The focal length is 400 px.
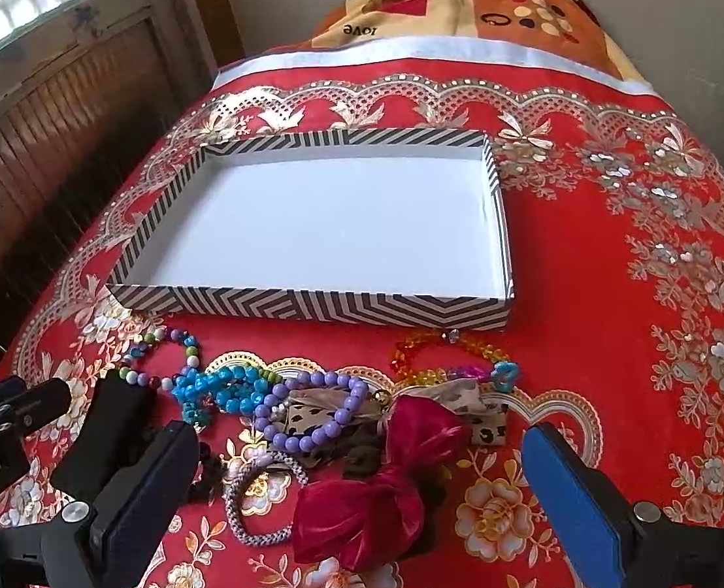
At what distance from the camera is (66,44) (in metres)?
0.420

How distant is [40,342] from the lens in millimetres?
327

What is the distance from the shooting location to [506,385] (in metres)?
0.238

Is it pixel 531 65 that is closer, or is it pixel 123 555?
pixel 123 555

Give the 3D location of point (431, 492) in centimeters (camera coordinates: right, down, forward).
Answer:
(3.9, 10.8, 19.9)

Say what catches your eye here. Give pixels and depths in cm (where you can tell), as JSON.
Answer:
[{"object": "amber bead bracelet", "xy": [442, 354]}, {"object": "striped tray", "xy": [325, 305], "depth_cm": 27.1}, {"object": "red bow", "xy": [383, 491], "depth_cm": 17.0}]

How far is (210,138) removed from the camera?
53.3cm

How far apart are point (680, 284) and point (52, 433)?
56.2cm

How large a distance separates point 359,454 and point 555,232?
25.5cm

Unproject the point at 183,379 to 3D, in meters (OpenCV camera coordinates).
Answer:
(-0.127, 0.060, 0.263)

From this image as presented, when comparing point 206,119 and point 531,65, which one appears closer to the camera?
point 531,65

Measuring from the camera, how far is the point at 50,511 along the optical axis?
211mm

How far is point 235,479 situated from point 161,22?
2.786 feet

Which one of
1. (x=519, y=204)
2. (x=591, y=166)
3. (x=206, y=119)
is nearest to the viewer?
(x=519, y=204)

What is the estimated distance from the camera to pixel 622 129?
0.419 meters

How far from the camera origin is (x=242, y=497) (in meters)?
0.218

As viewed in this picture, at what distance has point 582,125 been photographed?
42.7cm

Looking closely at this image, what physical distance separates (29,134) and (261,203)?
16.36 inches
